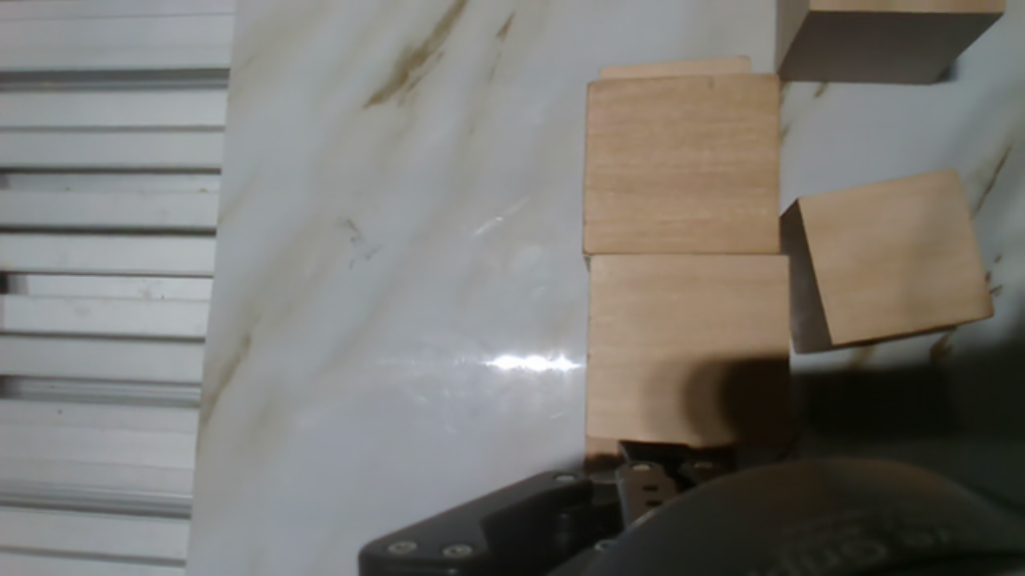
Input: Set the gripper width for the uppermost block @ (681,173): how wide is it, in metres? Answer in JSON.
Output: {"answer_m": 0.049}
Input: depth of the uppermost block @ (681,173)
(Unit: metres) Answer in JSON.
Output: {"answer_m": 0.188}
